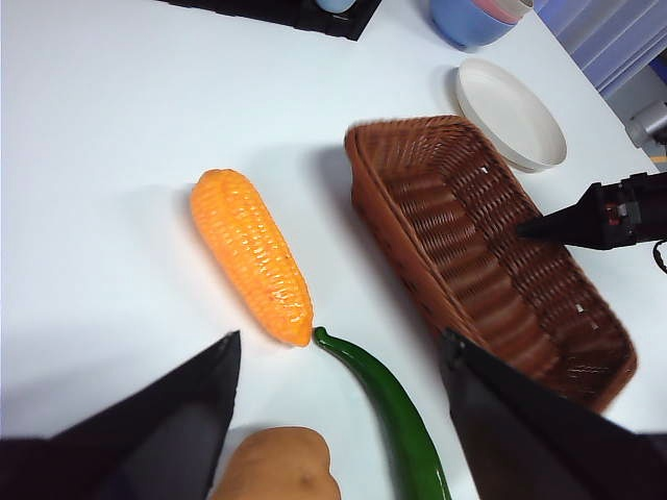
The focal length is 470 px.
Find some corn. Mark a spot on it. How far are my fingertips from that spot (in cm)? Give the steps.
Where the fingertips would meet: at (341, 346), depth: about 13.3 cm
Corn: at (235, 223), depth: about 30.7 cm
Forward = object depth - fingertip depth = 30.7 - 13.3 = 17.4 cm
Right of the fingertips: about -6.9 cm
Down from the fingertips: about -4.5 cm
Total distance = sqrt(forward^2 + right^2 + down^2) = sqrt(17.4^2 + (-6.9)^2 + (-4.5)^2) = 19.3 cm
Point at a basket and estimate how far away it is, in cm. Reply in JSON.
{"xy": [441, 202], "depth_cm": 47.6}
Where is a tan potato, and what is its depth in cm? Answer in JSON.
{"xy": [281, 463], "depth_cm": 23.2}
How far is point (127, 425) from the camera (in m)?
0.082
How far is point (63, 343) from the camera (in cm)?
26.7
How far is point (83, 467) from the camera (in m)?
0.065
